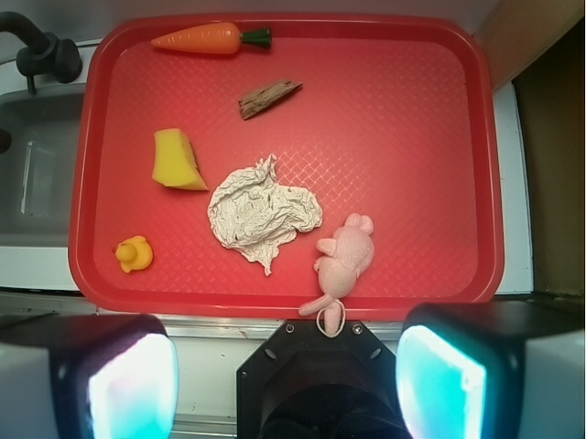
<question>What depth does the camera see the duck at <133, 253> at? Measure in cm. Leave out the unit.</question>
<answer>28.1</answer>
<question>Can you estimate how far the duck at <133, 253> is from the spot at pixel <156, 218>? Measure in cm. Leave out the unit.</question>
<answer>4.2</answer>
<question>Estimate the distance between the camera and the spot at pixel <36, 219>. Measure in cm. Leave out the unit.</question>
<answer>31.1</answer>
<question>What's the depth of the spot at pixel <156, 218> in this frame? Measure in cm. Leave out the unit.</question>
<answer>30.1</answer>
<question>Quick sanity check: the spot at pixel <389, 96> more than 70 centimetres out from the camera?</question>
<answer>no</answer>
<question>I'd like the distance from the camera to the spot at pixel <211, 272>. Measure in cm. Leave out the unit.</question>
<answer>29.3</answer>
